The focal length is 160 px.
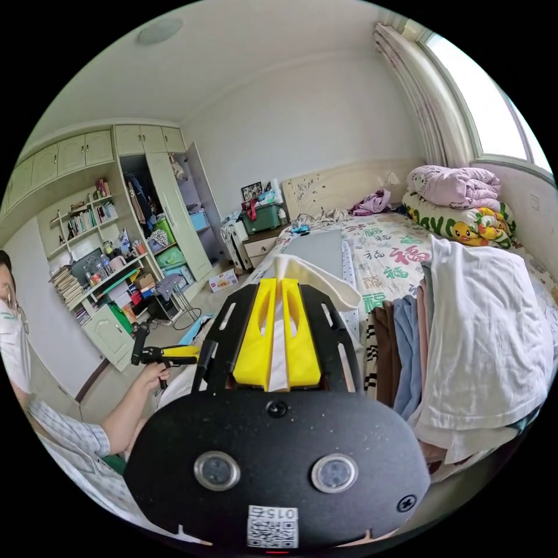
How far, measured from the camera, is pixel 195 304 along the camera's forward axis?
2.264 metres

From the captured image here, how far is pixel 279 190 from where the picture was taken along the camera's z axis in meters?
2.212

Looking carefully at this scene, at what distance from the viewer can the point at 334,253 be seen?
1030mm

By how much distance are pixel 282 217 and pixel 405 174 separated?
6.390 feet

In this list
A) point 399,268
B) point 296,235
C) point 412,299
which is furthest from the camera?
point 296,235

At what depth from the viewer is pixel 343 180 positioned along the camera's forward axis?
6.247 feet

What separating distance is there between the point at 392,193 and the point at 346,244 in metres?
1.589

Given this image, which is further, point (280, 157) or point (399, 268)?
point (280, 157)

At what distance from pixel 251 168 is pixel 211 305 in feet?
7.083

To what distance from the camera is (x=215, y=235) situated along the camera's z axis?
299.1cm

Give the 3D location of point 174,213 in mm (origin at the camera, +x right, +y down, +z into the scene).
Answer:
(-1657, -1128, 2149)

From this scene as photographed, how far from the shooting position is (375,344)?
0.395 m

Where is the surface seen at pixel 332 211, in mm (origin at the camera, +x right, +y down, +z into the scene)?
(674, -920, 1870)

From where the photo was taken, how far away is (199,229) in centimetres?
269.7

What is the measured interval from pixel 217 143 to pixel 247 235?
173.6cm

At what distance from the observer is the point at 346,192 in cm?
196.1

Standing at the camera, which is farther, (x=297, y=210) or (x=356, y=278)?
(x=297, y=210)

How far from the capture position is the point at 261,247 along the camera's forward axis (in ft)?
7.146

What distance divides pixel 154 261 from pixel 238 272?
1.284 metres

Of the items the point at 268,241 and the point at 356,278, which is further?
the point at 268,241

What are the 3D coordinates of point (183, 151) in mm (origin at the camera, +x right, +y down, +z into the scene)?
(-1736, -2434, 2112)

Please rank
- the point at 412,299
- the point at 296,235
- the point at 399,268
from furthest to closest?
the point at 296,235 > the point at 399,268 > the point at 412,299

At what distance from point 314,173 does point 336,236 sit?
1.312 meters
